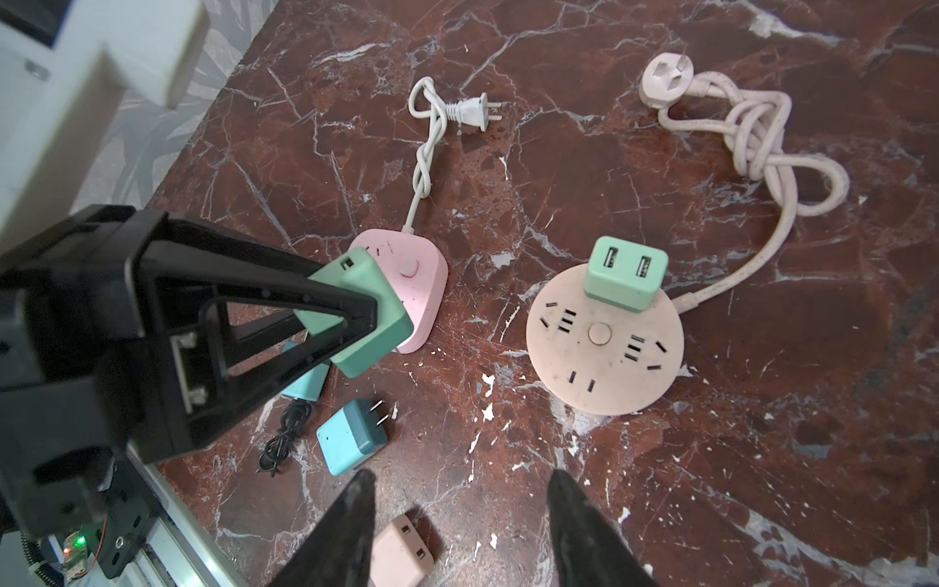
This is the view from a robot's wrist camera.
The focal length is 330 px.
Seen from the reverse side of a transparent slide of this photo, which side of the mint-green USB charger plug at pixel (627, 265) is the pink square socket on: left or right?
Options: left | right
right

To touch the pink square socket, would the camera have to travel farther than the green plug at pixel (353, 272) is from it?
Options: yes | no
yes

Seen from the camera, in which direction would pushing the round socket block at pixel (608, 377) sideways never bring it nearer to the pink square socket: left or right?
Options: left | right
right

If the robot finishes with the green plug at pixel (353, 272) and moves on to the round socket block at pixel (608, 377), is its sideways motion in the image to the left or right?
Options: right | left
right

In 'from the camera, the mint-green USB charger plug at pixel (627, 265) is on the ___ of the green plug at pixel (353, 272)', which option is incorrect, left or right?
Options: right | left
left

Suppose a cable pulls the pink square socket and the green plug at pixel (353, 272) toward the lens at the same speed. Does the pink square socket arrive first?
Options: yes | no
no

